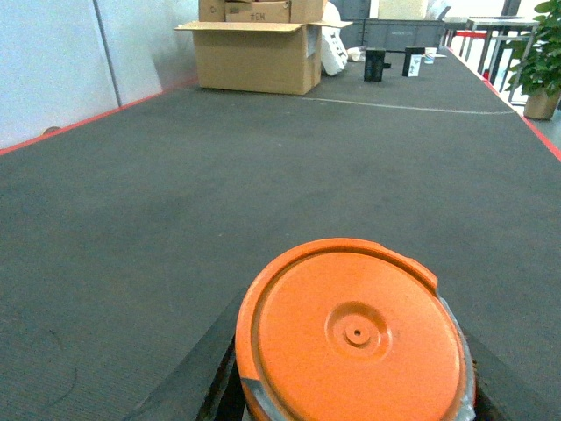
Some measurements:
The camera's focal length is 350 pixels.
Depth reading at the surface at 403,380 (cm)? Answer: It's roughly 6.2 centimeters from the lens.
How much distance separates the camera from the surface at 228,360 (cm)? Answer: Close to 7.1 centimeters.
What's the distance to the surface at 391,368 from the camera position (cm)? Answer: 6.2 centimeters, roughly.
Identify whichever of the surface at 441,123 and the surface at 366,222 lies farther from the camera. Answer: The surface at 441,123.
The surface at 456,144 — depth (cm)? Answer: 91.3 centimeters from the camera.
